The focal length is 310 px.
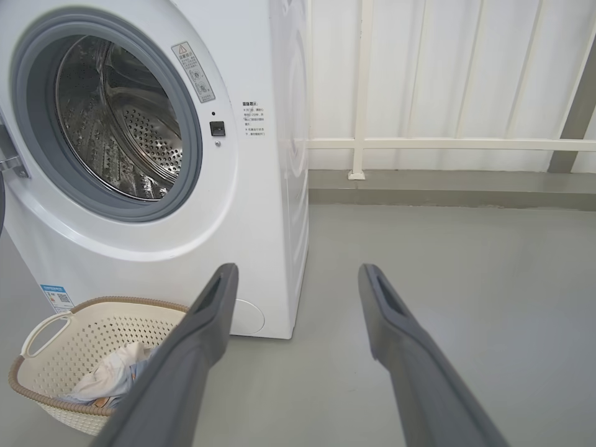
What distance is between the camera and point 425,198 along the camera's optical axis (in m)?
1.223

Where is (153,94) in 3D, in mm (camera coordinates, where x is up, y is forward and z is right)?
(314, 740, -353)

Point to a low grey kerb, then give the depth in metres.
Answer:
(481, 194), 1.182 metres

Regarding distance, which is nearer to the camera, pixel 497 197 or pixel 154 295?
pixel 154 295

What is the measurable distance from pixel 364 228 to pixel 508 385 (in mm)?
616

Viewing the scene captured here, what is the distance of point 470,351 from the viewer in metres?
0.631

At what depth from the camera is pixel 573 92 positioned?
1.085 m

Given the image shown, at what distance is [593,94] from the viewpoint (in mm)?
1077

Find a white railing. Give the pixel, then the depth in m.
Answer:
(481,144), 1.175 m

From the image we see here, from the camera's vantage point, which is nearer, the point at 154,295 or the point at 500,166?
the point at 154,295

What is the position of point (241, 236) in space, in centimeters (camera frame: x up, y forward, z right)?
(-2.3, 52.5, -9.7)

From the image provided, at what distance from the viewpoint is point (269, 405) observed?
21.38 inches

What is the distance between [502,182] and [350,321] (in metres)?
0.939

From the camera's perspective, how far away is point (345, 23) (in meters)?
1.086

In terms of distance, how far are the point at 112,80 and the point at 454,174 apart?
49.88 inches

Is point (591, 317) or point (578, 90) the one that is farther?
point (578, 90)

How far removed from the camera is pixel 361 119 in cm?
119.4

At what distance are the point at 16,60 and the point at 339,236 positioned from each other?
0.882m

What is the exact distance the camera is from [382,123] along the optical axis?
1.251m
